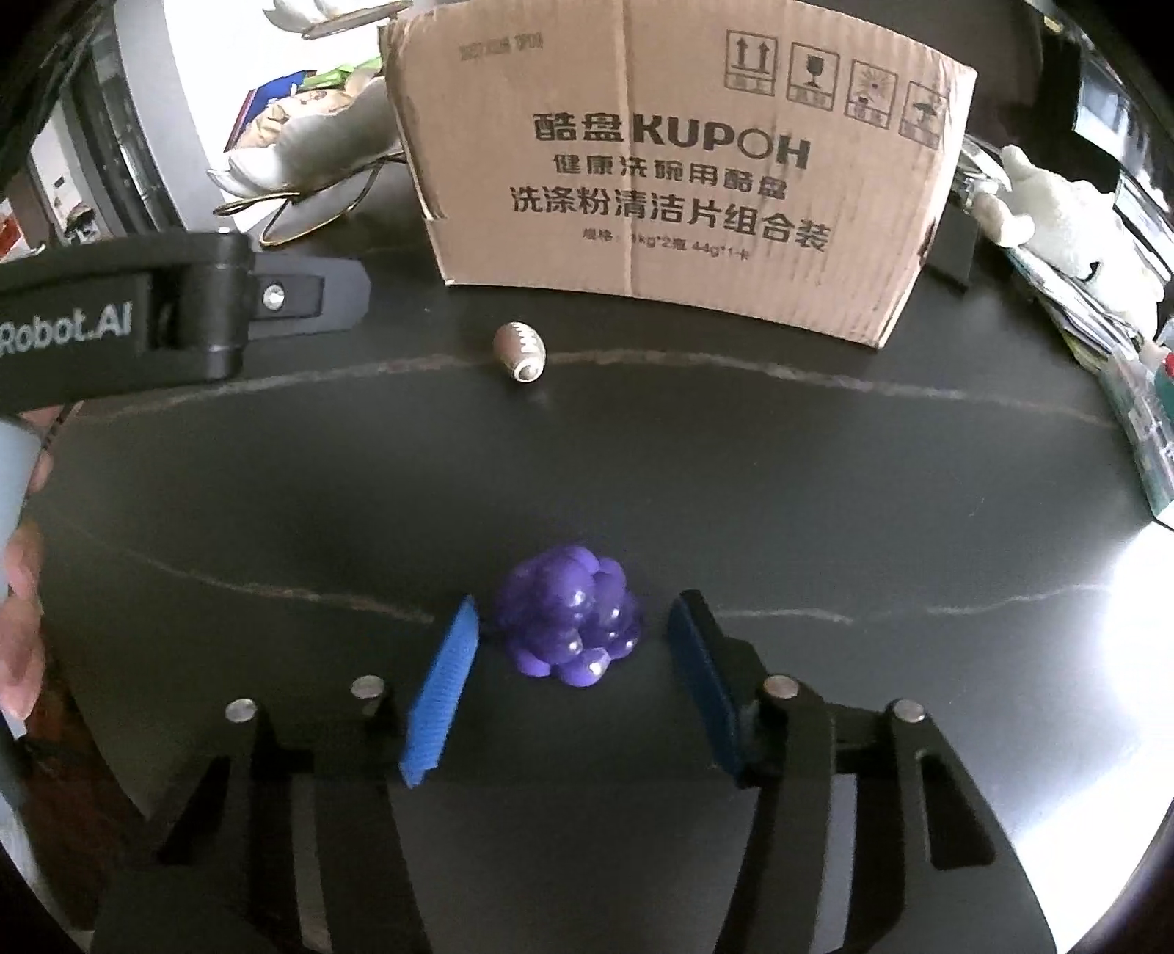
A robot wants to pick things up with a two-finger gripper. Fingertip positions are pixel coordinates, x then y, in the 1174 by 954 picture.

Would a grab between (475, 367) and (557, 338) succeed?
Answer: No

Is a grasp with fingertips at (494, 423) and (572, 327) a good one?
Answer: No

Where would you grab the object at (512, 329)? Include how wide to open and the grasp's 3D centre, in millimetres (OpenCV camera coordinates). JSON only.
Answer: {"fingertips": [[486, 354], [564, 372]], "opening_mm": 37, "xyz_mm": [-21, -48, 182]}

